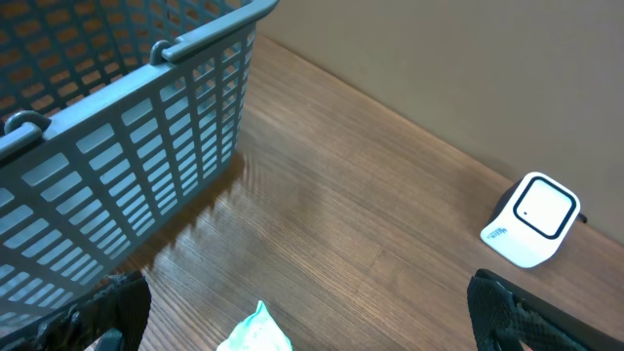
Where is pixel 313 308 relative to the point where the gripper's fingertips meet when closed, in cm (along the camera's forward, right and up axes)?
(31.8, 0.2, -14.0)

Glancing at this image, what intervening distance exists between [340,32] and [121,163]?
48.0cm

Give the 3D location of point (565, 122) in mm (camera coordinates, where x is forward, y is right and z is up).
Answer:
(481, 389, 83)

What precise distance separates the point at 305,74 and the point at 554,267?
0.57m

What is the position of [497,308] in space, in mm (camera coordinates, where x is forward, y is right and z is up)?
(81, 48, -34)

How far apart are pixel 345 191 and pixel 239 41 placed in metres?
0.30

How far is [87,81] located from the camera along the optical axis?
0.49 m

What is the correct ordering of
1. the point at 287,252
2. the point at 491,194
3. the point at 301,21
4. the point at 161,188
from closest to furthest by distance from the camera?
the point at 161,188 < the point at 287,252 < the point at 491,194 < the point at 301,21

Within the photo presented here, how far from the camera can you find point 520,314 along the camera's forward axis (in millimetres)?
73

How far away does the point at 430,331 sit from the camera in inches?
16.58

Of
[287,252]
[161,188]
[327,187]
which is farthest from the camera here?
[327,187]

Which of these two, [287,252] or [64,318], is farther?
[287,252]

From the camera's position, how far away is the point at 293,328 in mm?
396

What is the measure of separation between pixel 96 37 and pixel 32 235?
33.4 centimetres

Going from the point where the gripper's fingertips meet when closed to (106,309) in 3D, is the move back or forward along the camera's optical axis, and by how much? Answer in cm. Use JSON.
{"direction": "back", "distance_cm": 1.9}

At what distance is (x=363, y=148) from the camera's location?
58.3cm

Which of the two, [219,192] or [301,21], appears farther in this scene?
[301,21]

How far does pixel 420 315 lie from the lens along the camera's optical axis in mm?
431

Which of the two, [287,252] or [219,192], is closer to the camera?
[287,252]

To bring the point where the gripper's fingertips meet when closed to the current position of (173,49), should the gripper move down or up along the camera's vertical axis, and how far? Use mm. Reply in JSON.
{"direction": "up", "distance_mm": 124}

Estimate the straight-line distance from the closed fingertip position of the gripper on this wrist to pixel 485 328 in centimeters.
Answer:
5.0

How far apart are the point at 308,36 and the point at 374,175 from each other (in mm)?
326

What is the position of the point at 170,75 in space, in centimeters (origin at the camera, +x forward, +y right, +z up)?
(23.3, -10.5, 7.4)

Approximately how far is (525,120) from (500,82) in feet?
0.26

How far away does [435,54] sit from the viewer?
0.53 metres

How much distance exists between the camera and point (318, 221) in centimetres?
48.5

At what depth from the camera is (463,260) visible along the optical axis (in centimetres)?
48.9
